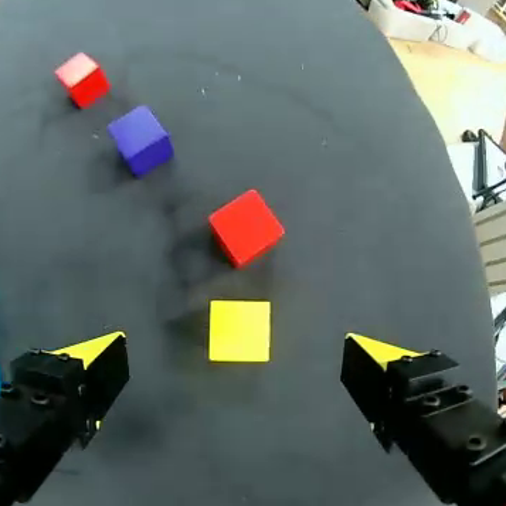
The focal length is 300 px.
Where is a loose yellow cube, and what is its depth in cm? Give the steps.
Pixel: (238, 332)
Edge pixels: (209, 331), (271, 331)
Size in pixels = 271 - 209 = 62 px
Actual size ~ 3.1 cm
Distance from the camera = focal length * actual size / size in pixels = 300 * 3.1 / 62 = 15.0 cm
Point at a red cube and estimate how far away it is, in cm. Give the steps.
Pixel: (247, 227)
Edge pixels: (219, 245), (271, 211)
Size in pixels = sqrt((271 - 219)**2 + (245 - 211)**2) = 62 px
Actual size ~ 3.3 cm
Distance from the camera = focal length * actual size / size in pixels = 300 * 3.3 / 62 = 16.0 cm
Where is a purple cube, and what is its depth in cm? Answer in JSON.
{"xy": [139, 142], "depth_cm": 16.6}
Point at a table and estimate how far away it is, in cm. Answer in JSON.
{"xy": [363, 139], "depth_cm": 20.6}
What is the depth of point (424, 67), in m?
1.19
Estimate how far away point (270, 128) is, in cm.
20.5
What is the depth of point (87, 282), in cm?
17.5
